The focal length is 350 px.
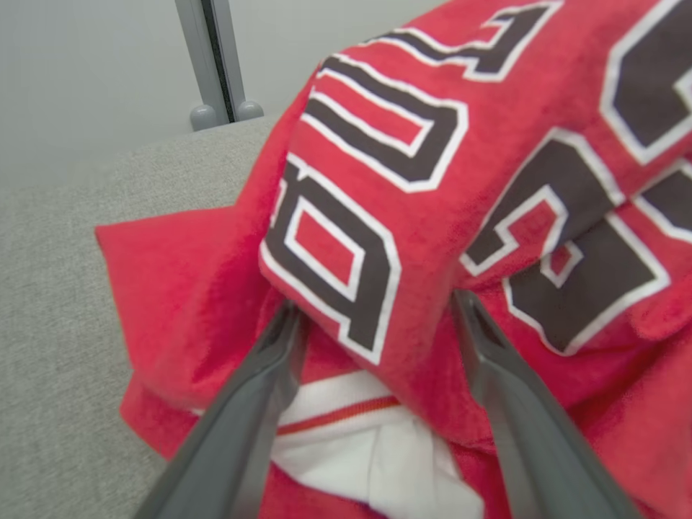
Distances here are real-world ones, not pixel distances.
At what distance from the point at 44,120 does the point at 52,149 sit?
4.1 cm

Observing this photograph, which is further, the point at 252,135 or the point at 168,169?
the point at 252,135

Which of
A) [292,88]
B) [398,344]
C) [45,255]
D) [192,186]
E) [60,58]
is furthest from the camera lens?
[292,88]

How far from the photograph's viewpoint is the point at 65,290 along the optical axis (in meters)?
0.175

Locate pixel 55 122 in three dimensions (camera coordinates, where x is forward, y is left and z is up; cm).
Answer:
(49.5, 37.5, 17.8)

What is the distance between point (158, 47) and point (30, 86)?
0.510ft

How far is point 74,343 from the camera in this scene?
156mm

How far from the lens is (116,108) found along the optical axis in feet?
1.708

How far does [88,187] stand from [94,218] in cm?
3.6

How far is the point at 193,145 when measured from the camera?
0.272m

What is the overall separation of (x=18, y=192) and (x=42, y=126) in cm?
34.9

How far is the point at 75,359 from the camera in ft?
0.495

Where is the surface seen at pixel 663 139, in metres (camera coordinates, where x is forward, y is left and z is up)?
(0.067, -0.068, 0.026)

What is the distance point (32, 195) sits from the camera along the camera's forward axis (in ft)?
0.750

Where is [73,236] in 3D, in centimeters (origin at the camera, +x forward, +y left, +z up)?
(20.1, 14.3, 1.2)

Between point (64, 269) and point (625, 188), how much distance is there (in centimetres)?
22.9

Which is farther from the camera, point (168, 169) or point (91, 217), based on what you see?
point (168, 169)

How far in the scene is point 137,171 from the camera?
0.248 metres

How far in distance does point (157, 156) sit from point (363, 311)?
23.7 centimetres

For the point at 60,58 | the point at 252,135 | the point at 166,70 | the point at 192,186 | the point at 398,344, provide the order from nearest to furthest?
1. the point at 398,344
2. the point at 192,186
3. the point at 252,135
4. the point at 60,58
5. the point at 166,70

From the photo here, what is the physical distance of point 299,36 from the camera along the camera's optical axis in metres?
0.555

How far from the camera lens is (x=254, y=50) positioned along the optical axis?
21.36 inches
